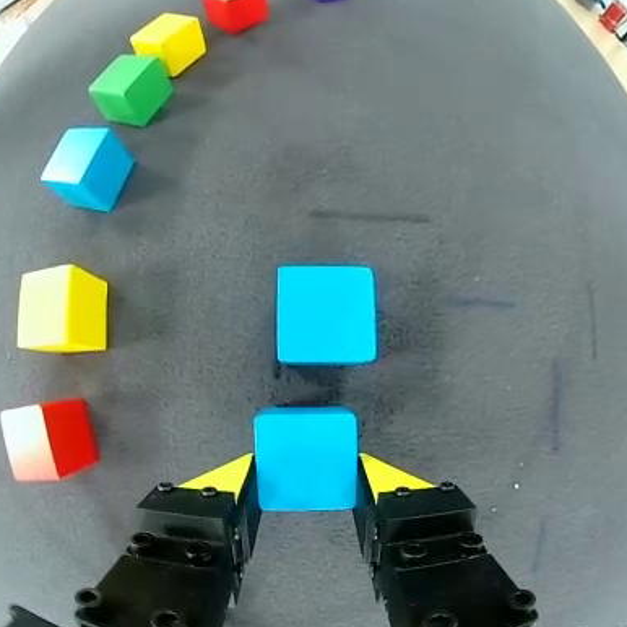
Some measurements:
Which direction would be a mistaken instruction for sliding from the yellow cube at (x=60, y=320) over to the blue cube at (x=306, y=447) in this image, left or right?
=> Left.
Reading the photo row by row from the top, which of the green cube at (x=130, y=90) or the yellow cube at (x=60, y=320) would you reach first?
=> The green cube.
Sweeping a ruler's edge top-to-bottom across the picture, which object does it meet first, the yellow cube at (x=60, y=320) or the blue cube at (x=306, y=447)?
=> The yellow cube.
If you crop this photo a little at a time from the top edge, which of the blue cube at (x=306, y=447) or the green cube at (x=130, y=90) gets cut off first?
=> The green cube.
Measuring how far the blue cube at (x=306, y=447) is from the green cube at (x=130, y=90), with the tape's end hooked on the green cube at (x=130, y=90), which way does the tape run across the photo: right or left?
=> Right.
